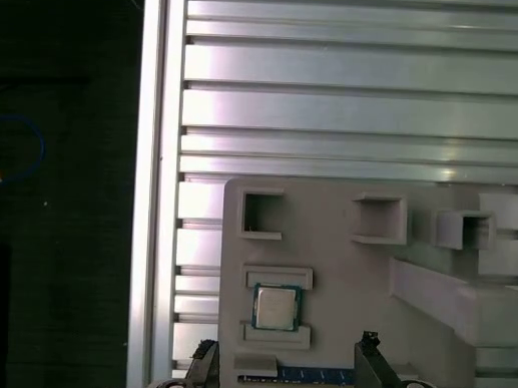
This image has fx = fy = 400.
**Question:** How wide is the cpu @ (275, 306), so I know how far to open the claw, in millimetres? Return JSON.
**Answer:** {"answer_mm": 39}

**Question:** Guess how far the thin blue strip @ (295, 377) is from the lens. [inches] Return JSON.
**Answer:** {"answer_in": 12}

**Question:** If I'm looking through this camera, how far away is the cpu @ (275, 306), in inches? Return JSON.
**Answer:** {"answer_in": 13}

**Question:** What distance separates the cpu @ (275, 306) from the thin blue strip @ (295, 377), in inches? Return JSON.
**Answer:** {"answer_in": 2}

